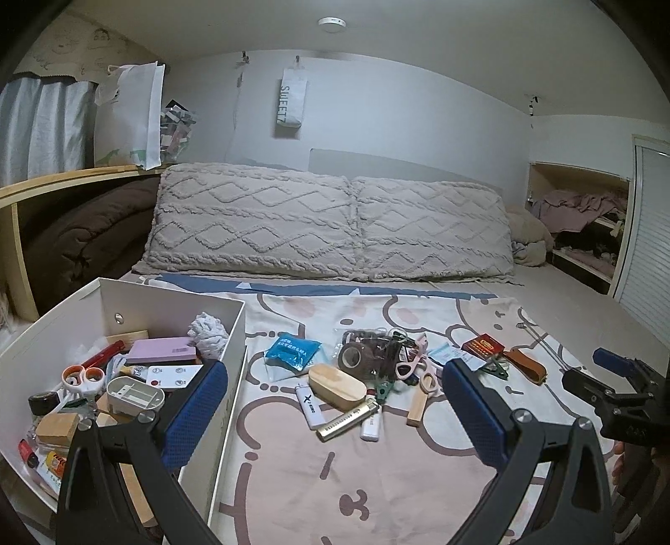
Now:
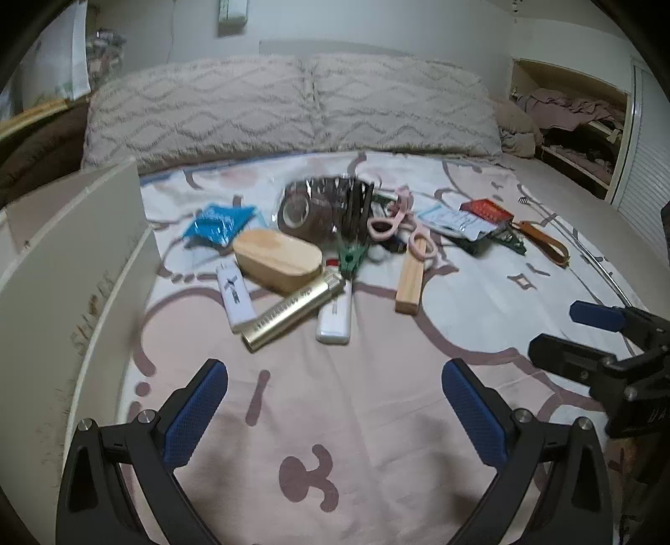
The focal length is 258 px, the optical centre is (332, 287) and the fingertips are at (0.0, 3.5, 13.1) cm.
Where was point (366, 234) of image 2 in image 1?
[394, 375]
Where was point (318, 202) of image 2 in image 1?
[366, 355]
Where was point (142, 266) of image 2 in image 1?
[243, 376]
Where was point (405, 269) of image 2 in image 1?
[415, 398]
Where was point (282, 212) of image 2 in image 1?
[341, 356]
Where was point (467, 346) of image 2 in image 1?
[446, 446]
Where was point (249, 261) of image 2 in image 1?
[320, 386]
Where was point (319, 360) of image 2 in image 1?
[362, 448]
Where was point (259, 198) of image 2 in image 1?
[317, 329]
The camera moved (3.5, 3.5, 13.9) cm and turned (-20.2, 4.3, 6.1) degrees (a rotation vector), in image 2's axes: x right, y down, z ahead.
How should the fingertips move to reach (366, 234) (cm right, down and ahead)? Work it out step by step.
In image 1: (394, 375)
Lens distortion: too large to triangulate
Estimated depth: about 21.7 cm
Right of the camera = (x - centre x) * depth / focal length = (366 - 332) * 21.7 / 258 = 2.9 cm
Down from the camera = (y - centre y) * depth / focal length = (234 - 287) * 21.7 / 258 = -4.5 cm
Offset = (right, down, depth) - fingertips = (2.9, -4.5, 21.7) - (0.0, 3.5, 13.1) = (2.9, -8.0, 8.6) cm
Between the fingers? no
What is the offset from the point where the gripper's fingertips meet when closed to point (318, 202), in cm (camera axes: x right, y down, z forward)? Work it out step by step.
In image 1: (366, 355)
Lens distortion: too large to triangulate
Estimated depth: about 20.4 cm
Right of the camera: about -1.2 cm
Down from the camera: about -7.0 cm
Offset = (right, down, depth) - fingertips = (-1.2, -7.0, 20.4) - (0.0, 3.5, 13.1) = (-1.2, -10.5, 7.3) cm
Between the fingers? no
